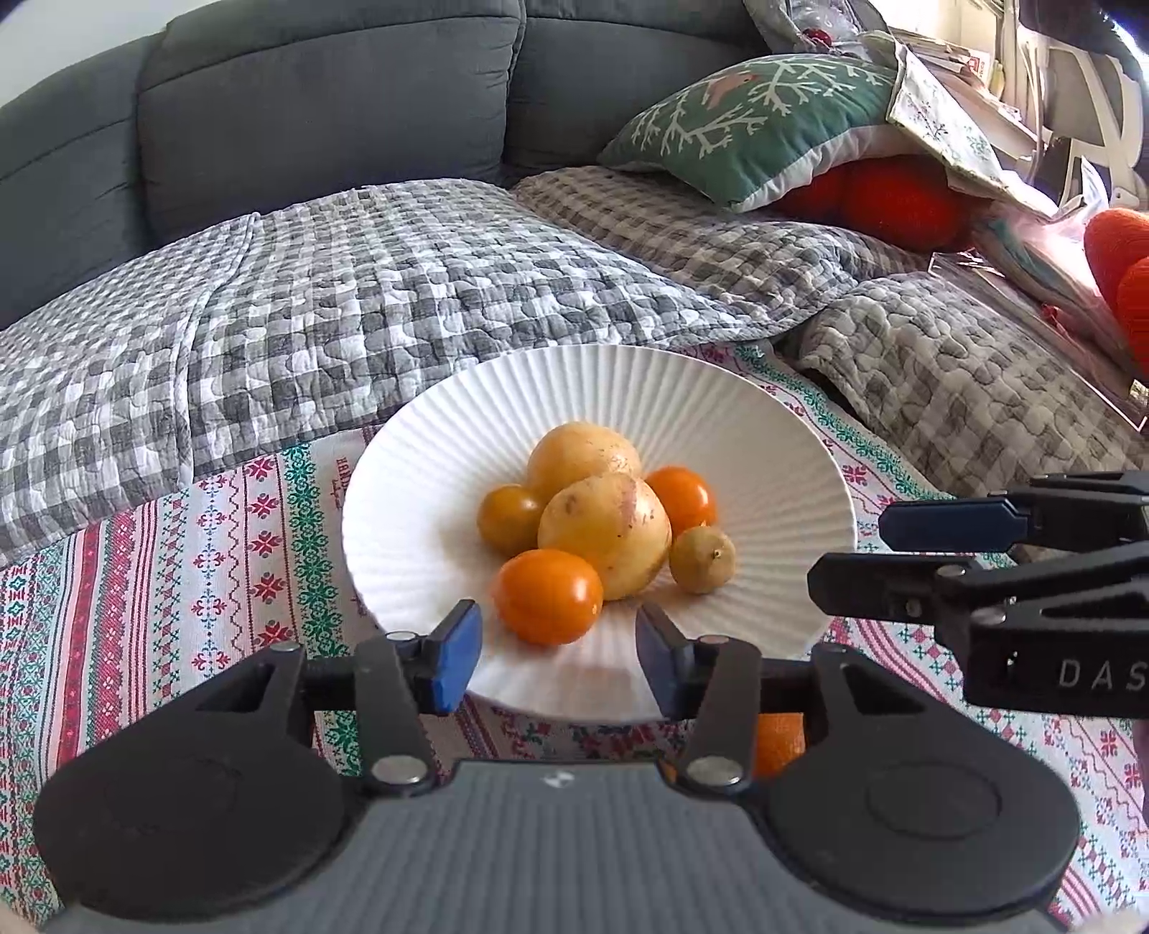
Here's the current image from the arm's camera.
Suppose the image is mirrored so that its left and right trade places. Is the green pillow @ [755, 121] then on the left or right side?
left
With the least rotation, the arm should get the green pillow @ [755, 121] off the edge of the image. Should the camera yaw left or right?
left
